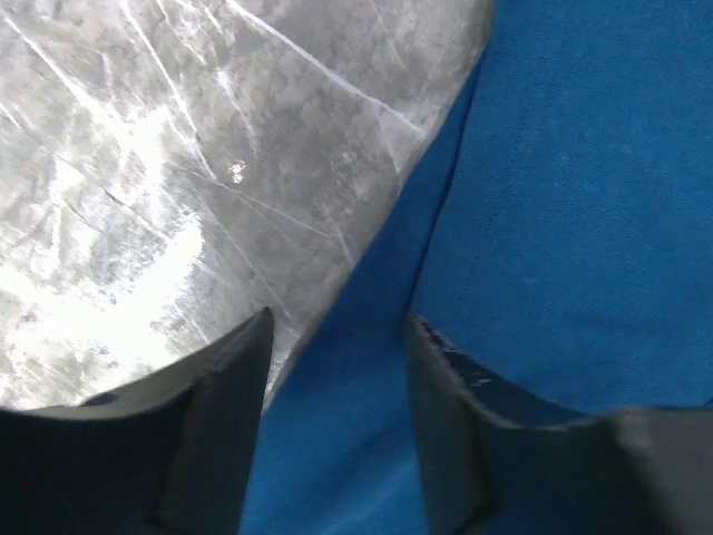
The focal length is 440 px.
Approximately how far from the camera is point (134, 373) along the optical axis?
0.492ft

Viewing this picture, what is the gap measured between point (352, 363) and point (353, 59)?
99 millimetres

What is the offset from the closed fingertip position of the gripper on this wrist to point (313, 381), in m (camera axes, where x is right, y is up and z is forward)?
(-0.009, -0.022, 0.007)

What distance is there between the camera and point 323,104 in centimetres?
13.4

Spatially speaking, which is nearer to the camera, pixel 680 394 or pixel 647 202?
pixel 647 202

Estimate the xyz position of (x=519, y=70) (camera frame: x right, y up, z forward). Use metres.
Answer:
(0.050, 0.061, 0.132)

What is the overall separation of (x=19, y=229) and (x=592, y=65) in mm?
183

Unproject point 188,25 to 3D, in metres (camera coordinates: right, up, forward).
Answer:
(-0.047, 0.070, 0.122)

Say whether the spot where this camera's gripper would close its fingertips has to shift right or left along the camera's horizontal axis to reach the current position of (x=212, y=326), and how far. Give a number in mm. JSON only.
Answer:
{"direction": "left", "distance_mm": 43}

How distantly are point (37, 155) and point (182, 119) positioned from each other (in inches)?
1.69

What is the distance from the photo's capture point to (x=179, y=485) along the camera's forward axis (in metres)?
0.070

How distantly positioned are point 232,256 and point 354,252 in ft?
0.134

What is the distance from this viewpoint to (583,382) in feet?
0.566

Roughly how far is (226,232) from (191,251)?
13 millimetres

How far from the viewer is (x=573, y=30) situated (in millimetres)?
131

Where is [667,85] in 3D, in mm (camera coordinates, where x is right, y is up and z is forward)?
(102, 60, 141)

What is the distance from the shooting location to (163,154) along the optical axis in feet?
0.430

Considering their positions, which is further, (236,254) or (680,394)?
(680,394)

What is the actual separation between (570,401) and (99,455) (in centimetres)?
17.4

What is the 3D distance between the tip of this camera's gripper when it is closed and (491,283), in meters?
0.056

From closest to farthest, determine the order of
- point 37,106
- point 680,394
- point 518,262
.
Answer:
1. point 37,106
2. point 518,262
3. point 680,394

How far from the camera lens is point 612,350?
170 millimetres

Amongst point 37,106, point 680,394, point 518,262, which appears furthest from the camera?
point 680,394

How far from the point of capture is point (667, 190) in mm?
151

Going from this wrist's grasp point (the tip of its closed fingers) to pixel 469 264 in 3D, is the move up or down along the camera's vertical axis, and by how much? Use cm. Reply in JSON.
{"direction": "up", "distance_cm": 2.0}

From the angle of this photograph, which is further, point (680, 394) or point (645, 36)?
point (680, 394)

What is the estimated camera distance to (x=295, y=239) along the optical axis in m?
0.145
